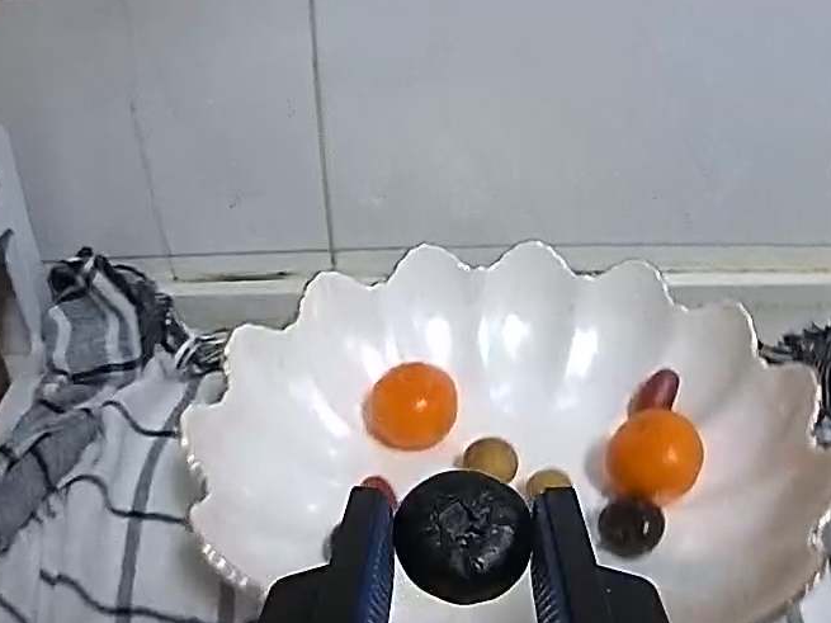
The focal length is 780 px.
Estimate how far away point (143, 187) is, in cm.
43.8
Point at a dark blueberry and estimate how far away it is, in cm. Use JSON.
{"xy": [458, 527], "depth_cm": 11.9}
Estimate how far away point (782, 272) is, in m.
0.48
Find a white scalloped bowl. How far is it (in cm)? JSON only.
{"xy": [543, 349], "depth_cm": 43.7}
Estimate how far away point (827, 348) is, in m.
0.42
